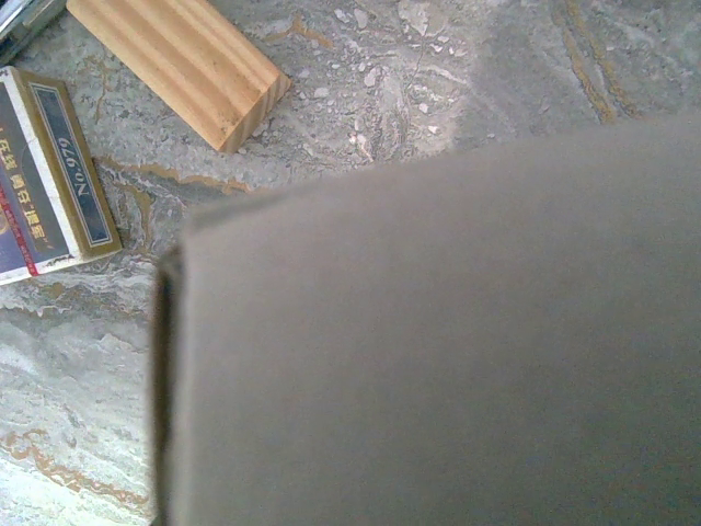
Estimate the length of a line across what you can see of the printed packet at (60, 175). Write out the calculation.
True size ≈ 6.2 cm
Edges: (60, 81), (60, 270)
Apparent size = 270 − 81 = 189 px
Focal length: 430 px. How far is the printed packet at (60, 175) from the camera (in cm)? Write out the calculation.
Depth = focal length × true size / apparent size = 430 × 6.2 / 189 = 14.1 cm
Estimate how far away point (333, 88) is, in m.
0.132
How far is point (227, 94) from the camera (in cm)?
12.1
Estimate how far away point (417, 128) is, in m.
0.131
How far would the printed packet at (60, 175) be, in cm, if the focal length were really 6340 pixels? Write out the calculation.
Depth = focal length × true size / apparent size = 6340 × 6.2 / 189 = 208.0 cm
